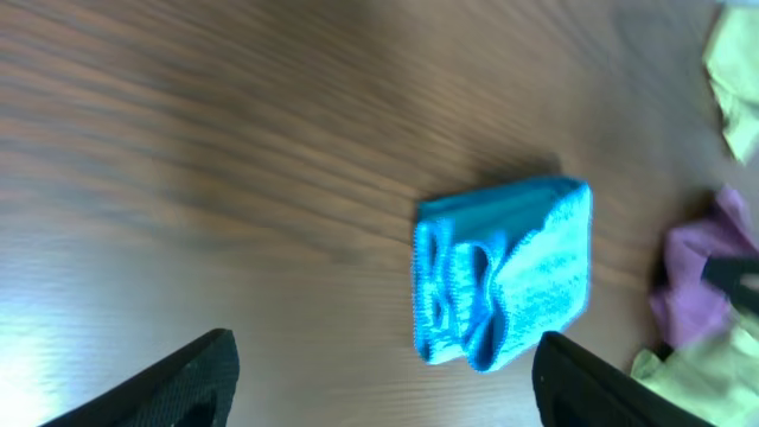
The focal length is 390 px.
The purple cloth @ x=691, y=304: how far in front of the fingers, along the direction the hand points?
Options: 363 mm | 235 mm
235 mm

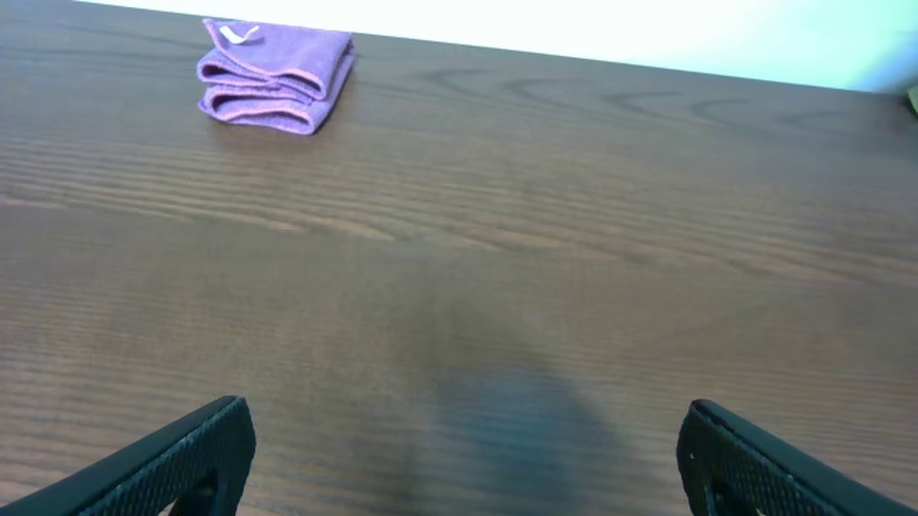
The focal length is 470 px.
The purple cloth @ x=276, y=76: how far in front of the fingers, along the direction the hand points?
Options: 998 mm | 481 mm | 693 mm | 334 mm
334 mm

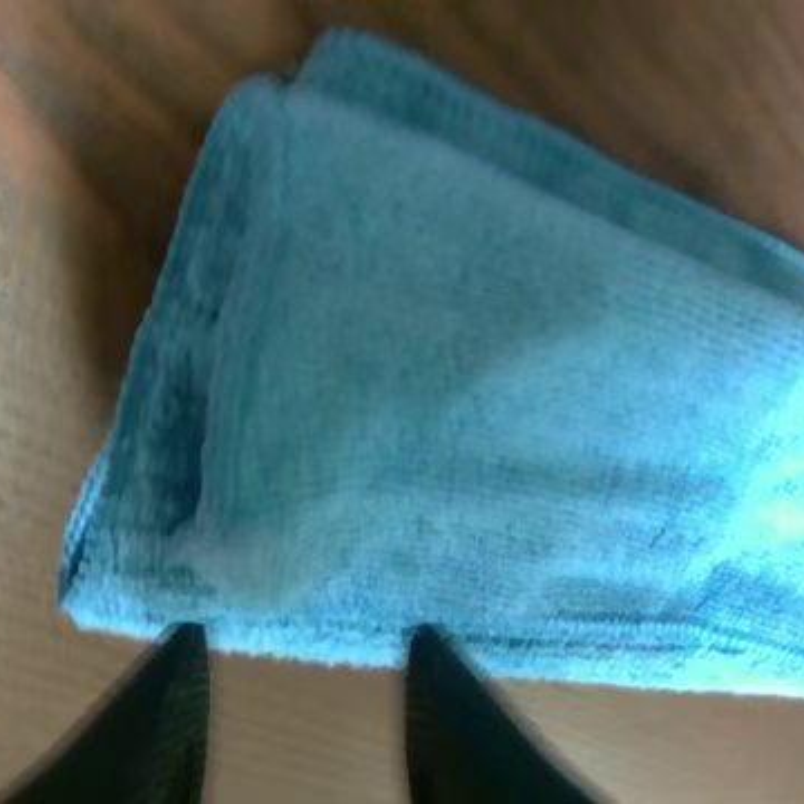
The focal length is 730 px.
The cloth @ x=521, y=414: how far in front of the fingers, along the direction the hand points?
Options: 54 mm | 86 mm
54 mm

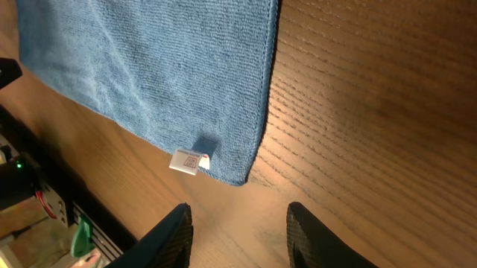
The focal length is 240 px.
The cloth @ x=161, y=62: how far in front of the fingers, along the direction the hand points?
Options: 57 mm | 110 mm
110 mm

